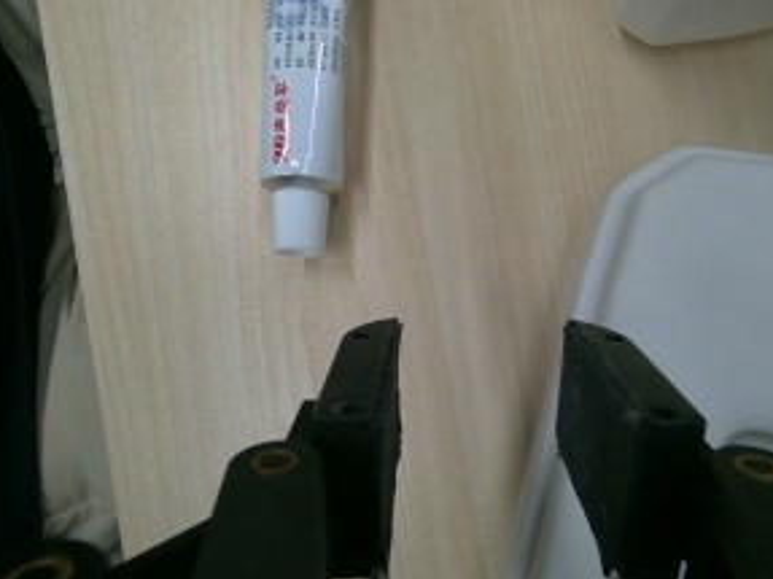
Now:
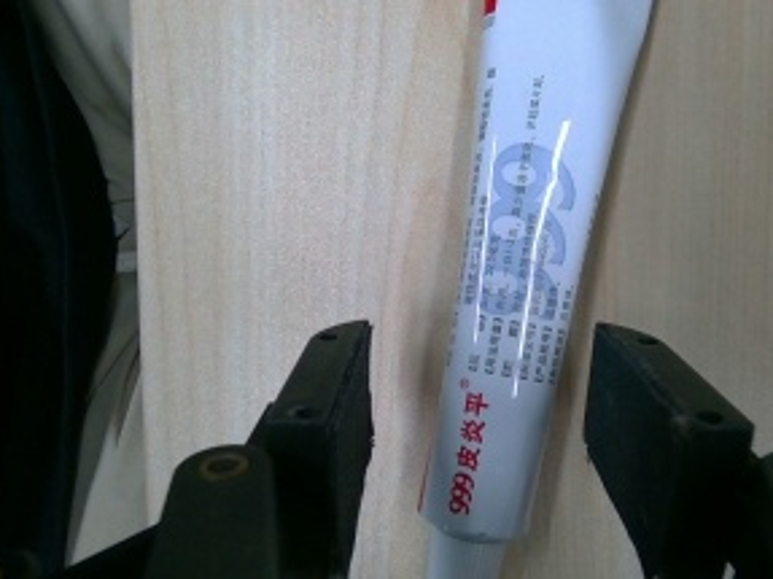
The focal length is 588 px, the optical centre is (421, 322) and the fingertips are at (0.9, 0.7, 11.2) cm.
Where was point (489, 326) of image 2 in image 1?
[284, 38]
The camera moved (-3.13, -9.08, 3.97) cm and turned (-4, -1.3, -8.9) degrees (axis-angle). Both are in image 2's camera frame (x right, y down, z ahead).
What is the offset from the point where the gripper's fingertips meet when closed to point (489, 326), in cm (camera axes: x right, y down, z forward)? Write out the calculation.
Same point in image 1: (284, 38)
Lens distortion: small
Corrected for the turn = (284, 38) rotated by (4, 1.3, 8.9) degrees = (343, -31)
Disparity in y = -31 − 326 = -357 px
Pixels from centre = -31 − 322 = -353 px
Depth = (focal length × move down − pixels from centre × move ahead) ÷ disparity = (588 × (-9.08) − (-353) × 3.97) ÷ (-357) = (-5339.04 − (-1401.41)) ÷ (-357) = -3937.63 ÷ (-357) = 11.0 cm
Right of the camera = (x − centre x) × depth ÷ focal length = (489 − 421) × 11.0 ÷ 588 = 1.3 cm
Down from the camera = (y − centre y) × depth ÷ focal length = (326 − 322) × 11.0 ÷ 588 = 0.1 cm
Offset = (right, down, depth) − fingertips = (1.3, 0.1, 11.0) − (0.9, 0.7, 11.2) = (0.4, -0.6, -0.2) cm
If I closed now, would that point be between the fingertips? yes
